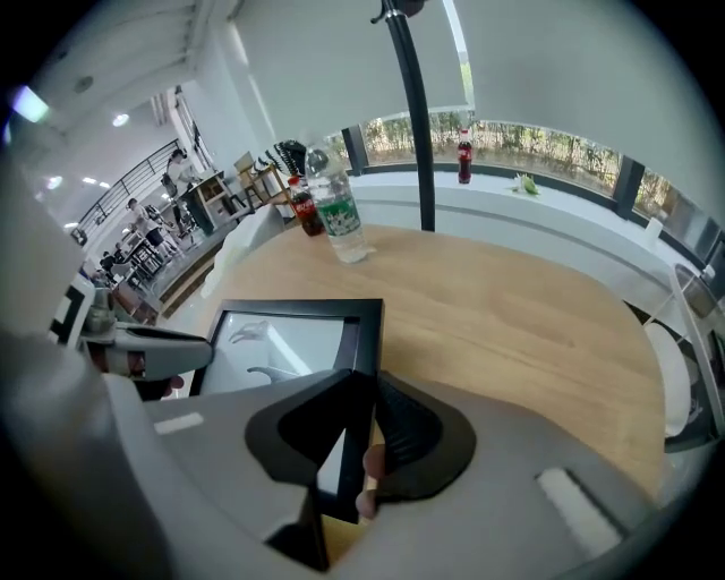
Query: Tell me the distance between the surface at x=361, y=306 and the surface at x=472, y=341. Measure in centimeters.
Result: roughly 14.2cm
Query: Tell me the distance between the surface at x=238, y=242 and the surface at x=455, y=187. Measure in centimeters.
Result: roughly 158.4cm
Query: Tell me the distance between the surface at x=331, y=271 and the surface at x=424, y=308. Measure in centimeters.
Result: roughly 18.9cm
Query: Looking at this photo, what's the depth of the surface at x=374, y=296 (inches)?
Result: roughly 10.1in
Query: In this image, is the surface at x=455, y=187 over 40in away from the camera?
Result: no
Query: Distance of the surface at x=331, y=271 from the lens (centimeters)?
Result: roughly 32.7cm
